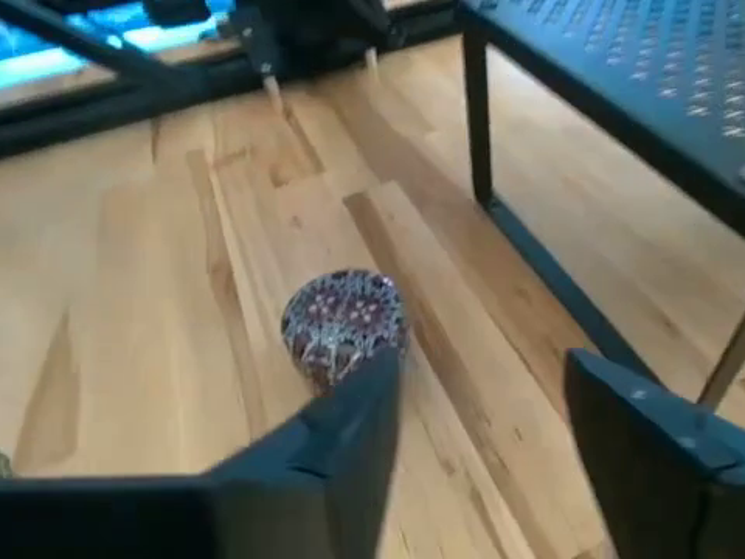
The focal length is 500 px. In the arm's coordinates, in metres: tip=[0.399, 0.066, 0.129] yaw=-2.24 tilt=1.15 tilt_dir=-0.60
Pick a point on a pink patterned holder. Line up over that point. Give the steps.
Pink patterned holder: pixel (343, 315)
Going straight down, the gripper lands at: (517, 558)
Error right in the image: about -0.073 m
Error up in the image: about 0.096 m
Image right, in the arm's axes = (cos(yaw), sin(yaw)) = (cos(-2.24), sin(-2.24)) = (-0.620, -0.784)
Image up, in the arm's axes = (-sin(yaw), cos(yaw)) = (0.784, -0.620)
Move = error right * image right + error up * image up = -0.073 * (-0.620, -0.784) + 0.096 * (0.784, -0.620) = (0.121, -0.002) m
Goal = tip + move = (0.399, 0.066) + (0.121, -0.002) = (0.520, 0.064) m
Distance to move = sqrt(0.121^2 + (-0.002)^2) = 0.121 m
Lined up before moving (within 0.02 m)? 0.121 >= 0.02, so no
